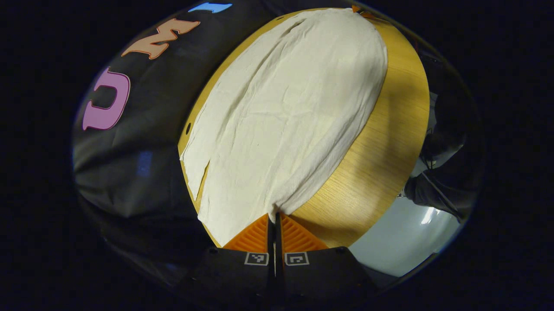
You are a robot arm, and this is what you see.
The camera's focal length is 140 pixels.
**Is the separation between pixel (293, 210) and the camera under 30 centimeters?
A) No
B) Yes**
B

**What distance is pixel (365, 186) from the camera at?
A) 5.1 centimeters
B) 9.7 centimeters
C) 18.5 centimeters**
B

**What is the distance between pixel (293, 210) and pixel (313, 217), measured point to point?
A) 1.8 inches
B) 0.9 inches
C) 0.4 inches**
B

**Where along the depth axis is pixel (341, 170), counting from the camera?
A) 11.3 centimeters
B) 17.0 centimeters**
A

